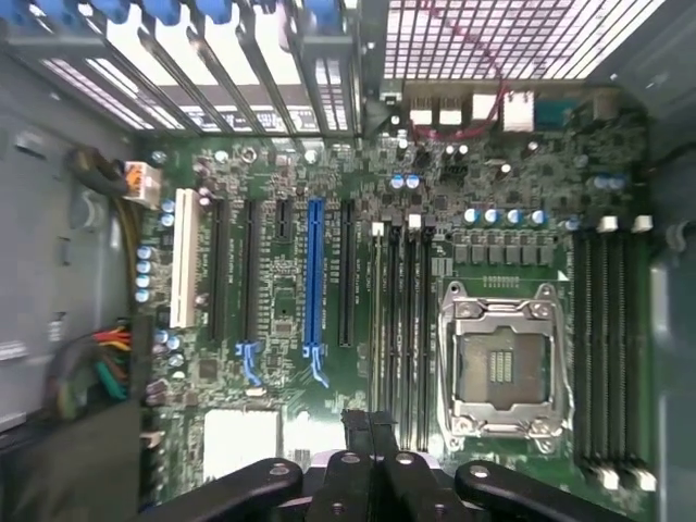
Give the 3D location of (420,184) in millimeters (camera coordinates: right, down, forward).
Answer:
(47, -52, 273)

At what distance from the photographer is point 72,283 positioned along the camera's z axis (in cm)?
22.8

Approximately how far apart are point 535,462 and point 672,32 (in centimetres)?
23.5

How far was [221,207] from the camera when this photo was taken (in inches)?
10.65

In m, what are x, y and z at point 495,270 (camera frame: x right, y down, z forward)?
(0.093, 0.003, 0.267)

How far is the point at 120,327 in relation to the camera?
9.87 inches

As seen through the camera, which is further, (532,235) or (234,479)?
(532,235)

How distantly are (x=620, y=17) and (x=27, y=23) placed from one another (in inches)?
9.69

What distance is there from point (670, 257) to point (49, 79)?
13.75 inches

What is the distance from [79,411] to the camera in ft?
0.70

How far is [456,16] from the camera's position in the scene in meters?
0.18

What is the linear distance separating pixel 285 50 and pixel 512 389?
224 millimetres

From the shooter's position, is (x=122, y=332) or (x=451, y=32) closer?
(x=451, y=32)

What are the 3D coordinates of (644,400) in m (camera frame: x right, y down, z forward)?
(0.180, 0.082, 0.257)

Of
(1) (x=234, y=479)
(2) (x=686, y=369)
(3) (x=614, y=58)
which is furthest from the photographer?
(2) (x=686, y=369)

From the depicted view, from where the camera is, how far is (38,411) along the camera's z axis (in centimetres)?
20.3

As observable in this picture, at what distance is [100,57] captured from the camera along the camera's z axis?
0.19 m

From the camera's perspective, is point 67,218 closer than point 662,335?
Yes

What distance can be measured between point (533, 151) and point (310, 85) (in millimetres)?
145

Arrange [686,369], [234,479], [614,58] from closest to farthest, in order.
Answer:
[234,479]
[614,58]
[686,369]

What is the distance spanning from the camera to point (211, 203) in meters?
0.27

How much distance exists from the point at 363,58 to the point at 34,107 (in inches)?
6.28

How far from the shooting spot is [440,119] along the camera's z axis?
260 millimetres
